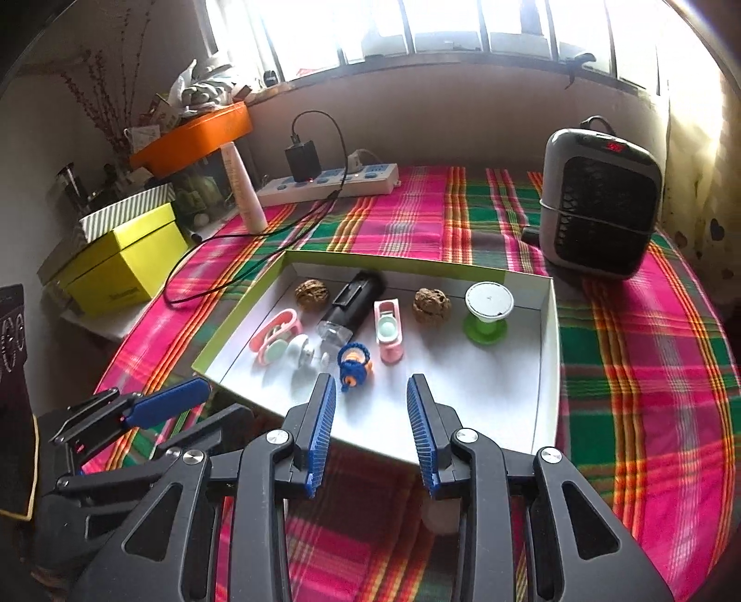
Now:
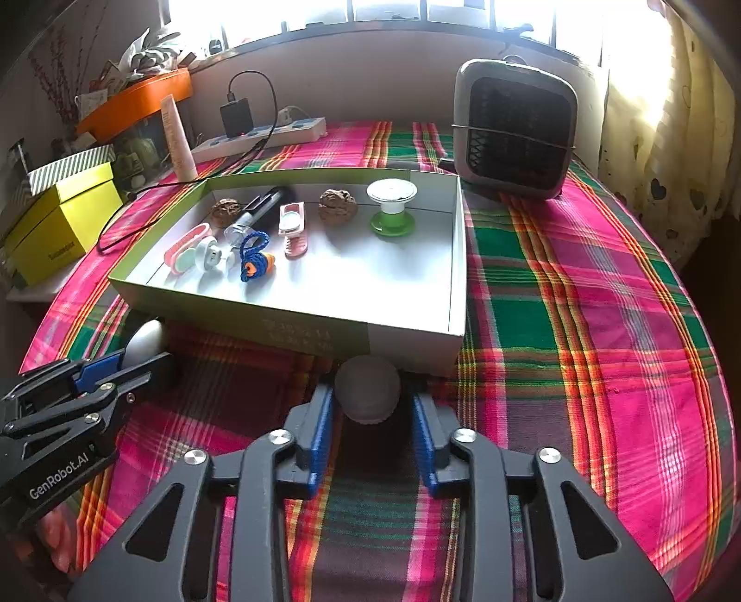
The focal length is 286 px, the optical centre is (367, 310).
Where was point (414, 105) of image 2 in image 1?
[485, 147]
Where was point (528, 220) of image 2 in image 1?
[607, 313]
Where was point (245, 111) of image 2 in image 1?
[312, 155]
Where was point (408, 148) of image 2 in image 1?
[488, 209]
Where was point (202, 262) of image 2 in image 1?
[295, 362]
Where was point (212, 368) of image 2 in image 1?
hidden
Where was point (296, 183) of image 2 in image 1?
[386, 270]
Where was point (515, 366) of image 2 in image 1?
hidden
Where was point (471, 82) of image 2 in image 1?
[563, 160]
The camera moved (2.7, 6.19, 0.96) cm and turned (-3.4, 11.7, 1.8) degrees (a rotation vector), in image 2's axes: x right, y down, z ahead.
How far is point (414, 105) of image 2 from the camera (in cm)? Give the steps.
Match in image 1: (485, 147)
Lens distortion: too large to triangulate
Depth ≈ 44.2 cm
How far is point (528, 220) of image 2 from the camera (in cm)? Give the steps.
Match in image 1: (607, 313)
Lens distortion: too large to triangulate
Depth ≈ 21.1 cm
